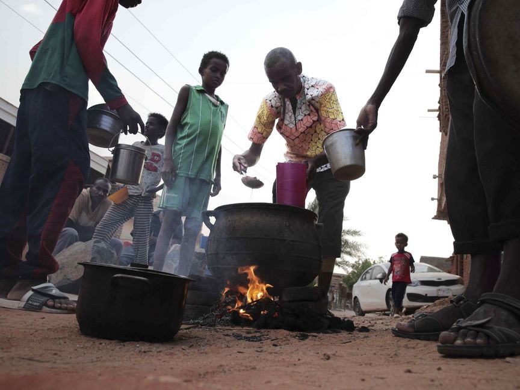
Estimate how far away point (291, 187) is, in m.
3.55
